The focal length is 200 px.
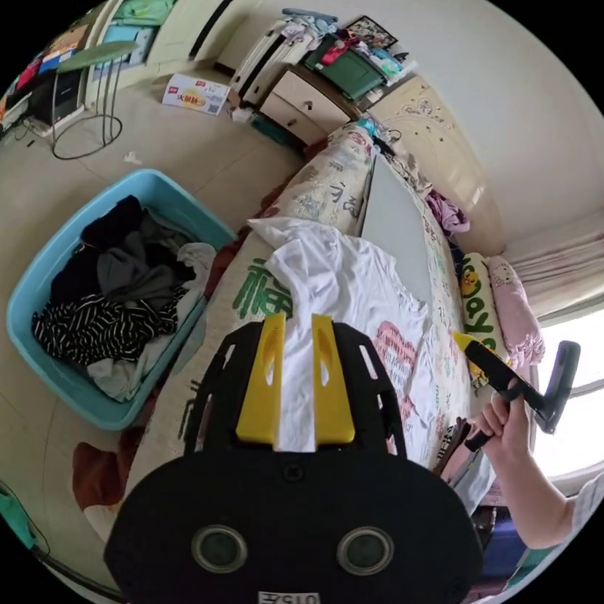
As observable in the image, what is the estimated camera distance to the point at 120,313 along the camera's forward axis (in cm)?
37.6

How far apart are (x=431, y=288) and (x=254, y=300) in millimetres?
811

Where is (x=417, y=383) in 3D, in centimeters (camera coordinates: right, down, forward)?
(32.2, 22.2, 48.7)

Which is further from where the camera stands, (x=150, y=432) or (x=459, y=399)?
(x=459, y=399)

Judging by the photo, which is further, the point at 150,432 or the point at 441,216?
the point at 441,216

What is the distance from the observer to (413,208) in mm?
1036

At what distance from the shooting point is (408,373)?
477mm

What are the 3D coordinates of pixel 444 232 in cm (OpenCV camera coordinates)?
(130.6, -65.1, 155.5)

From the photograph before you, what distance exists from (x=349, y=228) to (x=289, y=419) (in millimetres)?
461

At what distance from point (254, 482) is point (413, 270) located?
0.792 metres

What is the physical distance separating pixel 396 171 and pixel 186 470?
5.206 feet

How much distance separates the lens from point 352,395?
0.238 feet

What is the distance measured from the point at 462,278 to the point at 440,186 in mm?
870

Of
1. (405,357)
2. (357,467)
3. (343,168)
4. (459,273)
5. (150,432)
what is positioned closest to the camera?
(357,467)

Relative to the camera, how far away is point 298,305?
1.075ft

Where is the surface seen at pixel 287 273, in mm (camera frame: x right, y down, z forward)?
(-23, -47, 330)

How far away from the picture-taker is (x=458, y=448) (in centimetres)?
55.2

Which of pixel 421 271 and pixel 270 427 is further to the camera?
pixel 421 271

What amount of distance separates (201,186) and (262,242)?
0.736m

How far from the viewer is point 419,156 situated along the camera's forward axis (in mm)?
1294

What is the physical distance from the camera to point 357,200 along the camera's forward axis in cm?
59.6

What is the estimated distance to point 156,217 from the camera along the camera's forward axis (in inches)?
19.91

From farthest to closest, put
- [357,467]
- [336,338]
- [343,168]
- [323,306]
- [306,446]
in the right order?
[343,168]
[323,306]
[306,446]
[336,338]
[357,467]
